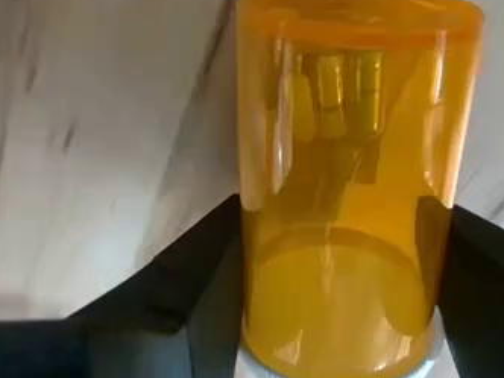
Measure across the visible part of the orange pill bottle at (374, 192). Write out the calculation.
Actual span ≈ 3.8 cm
Endpoints: (240, 192), (454, 192)
Span in pixels = 454 - 240 = 214 px
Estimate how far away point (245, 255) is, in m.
0.09
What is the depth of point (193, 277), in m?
0.07
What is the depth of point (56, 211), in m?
0.12
